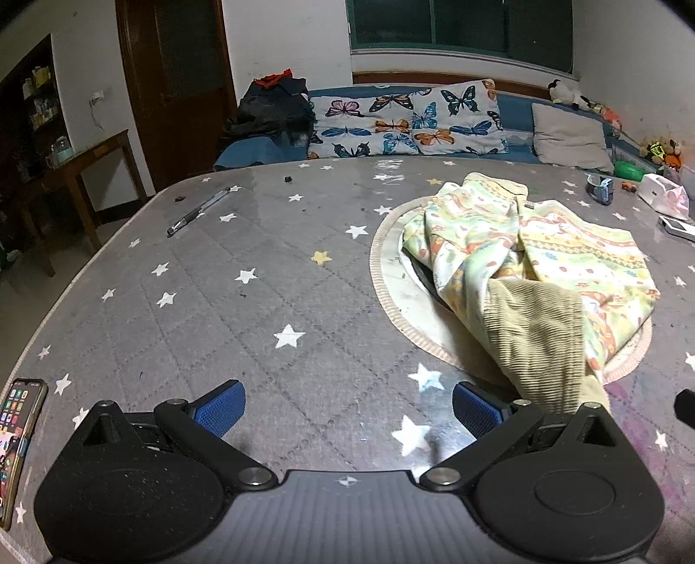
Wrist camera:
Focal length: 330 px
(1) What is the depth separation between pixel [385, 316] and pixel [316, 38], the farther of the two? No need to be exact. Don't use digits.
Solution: One hundred twenty-five centimetres.
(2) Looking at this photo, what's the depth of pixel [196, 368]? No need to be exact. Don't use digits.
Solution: Twenty-three centimetres.
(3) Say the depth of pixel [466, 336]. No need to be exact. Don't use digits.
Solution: Twenty-three centimetres.
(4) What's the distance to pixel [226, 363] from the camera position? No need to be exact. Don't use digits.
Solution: Twenty-three centimetres.
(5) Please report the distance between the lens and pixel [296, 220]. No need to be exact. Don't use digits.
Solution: Thirty-nine centimetres.
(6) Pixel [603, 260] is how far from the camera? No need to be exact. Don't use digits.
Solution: Twenty-nine centimetres.
